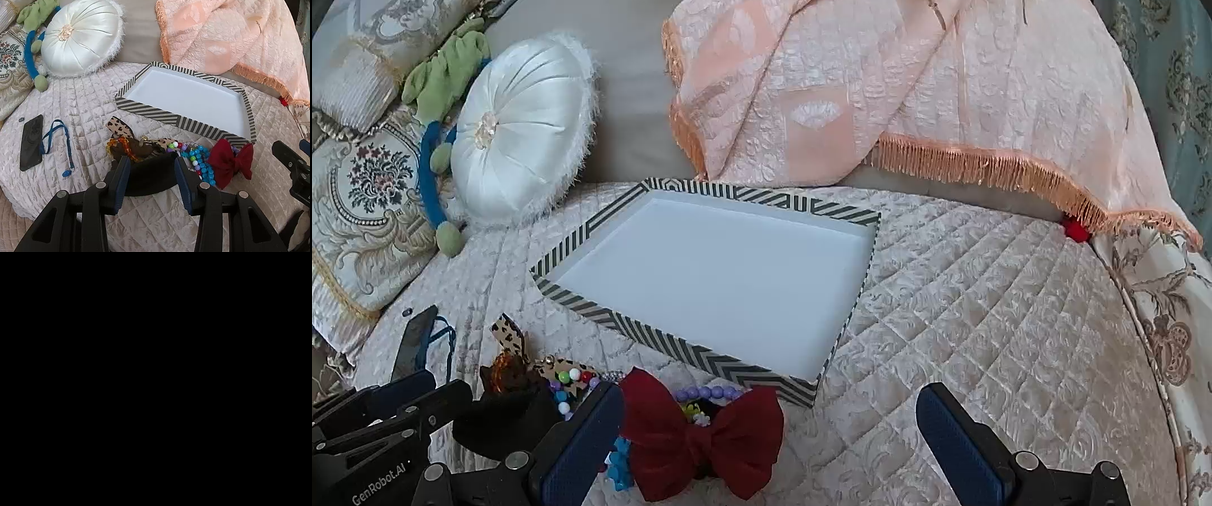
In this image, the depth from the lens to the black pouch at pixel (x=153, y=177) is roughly 17 cm.
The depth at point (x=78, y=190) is 18 cm.
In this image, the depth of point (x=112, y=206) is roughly 6 cm.
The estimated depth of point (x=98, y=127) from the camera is 28 cm.
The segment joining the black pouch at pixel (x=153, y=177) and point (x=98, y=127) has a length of 17 cm.
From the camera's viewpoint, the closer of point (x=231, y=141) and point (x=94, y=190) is point (x=94, y=190).
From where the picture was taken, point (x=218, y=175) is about 19 cm away.
